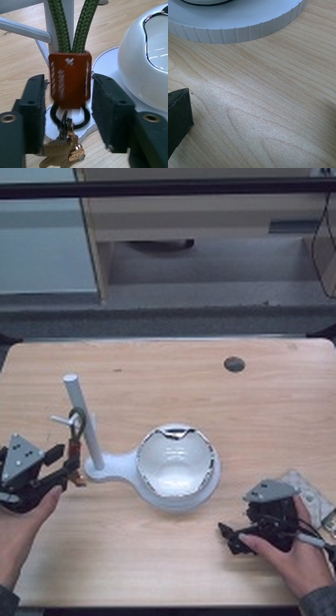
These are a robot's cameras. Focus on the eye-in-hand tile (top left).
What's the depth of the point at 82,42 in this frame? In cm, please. Around 9.8 centimetres.
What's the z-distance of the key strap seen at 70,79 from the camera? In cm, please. Around 9.6 centimetres.
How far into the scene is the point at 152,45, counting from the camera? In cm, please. Around 26.9 centimetres.
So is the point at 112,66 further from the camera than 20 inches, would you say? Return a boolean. False
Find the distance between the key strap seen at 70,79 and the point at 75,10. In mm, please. Around 404 millimetres.
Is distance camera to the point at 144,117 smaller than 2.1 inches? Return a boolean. False
